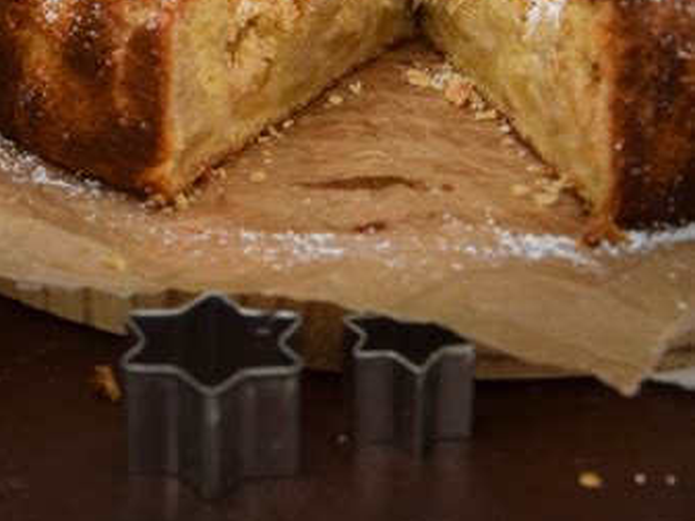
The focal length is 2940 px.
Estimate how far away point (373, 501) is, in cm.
76.0
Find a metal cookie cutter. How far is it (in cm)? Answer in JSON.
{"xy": [214, 393], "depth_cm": 75.7}
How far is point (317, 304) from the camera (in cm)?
79.2
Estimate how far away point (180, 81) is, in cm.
84.1
